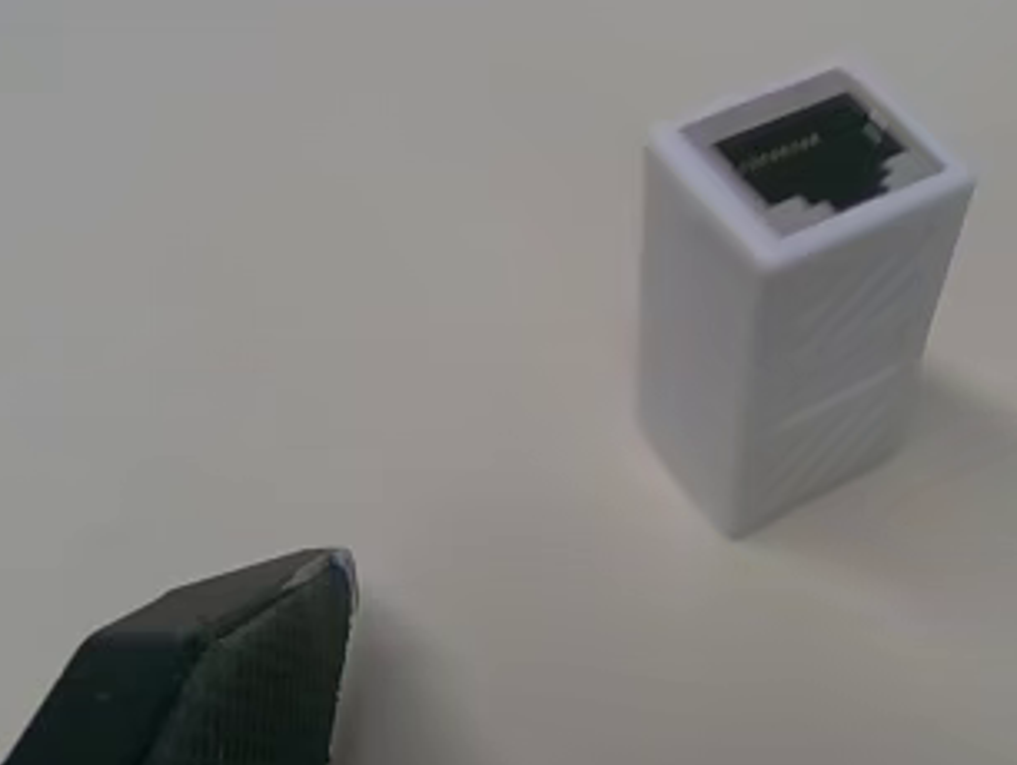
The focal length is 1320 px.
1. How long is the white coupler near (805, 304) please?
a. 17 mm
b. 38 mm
b.
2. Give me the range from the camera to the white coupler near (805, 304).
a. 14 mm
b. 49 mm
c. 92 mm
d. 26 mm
c.
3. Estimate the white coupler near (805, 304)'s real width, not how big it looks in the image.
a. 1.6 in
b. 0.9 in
b.
